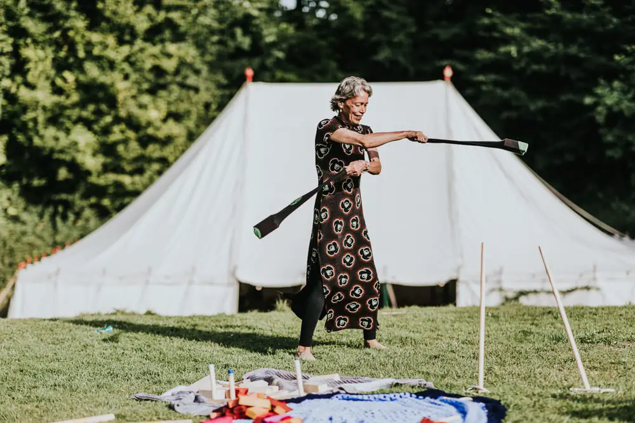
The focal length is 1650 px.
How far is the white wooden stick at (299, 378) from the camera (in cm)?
678.5
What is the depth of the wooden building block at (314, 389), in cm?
685.9
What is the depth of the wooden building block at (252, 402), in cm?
615.6
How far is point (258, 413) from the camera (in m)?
6.043
